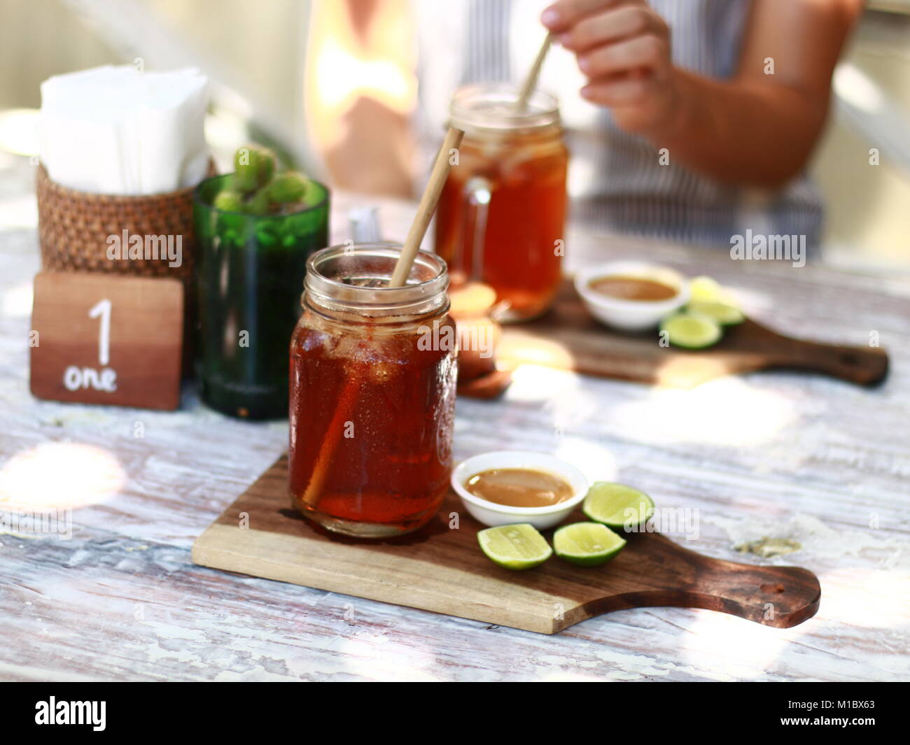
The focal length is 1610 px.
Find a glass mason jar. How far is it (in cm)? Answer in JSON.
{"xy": [370, 393], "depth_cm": 74.4}
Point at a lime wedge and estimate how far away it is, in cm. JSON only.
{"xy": [587, 543], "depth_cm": 76.2}
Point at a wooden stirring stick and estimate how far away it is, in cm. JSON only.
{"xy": [395, 280], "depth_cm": 75.4}
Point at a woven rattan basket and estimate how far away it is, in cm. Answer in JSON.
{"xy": [106, 218], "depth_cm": 87.3}
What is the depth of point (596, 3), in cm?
95.0
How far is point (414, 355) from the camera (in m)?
0.752
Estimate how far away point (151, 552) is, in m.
0.763
